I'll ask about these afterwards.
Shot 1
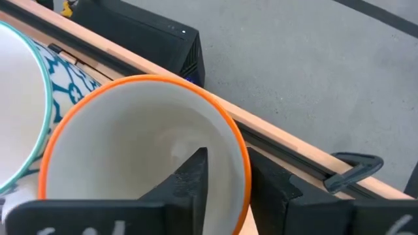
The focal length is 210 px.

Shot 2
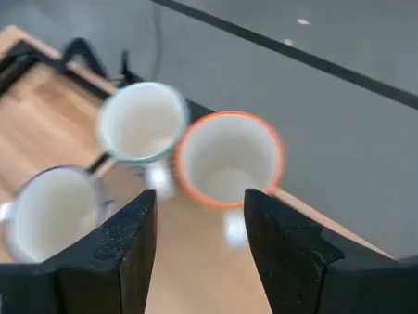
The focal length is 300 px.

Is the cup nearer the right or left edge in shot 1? left
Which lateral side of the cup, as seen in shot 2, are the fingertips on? right
